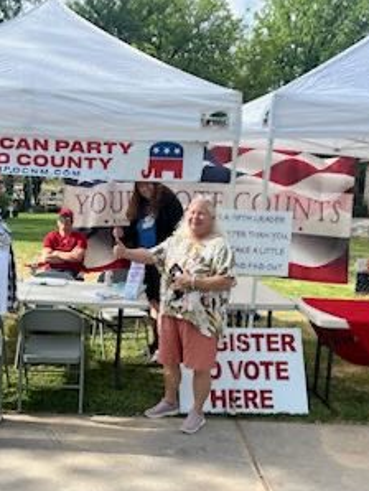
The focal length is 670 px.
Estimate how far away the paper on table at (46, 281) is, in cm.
560.2
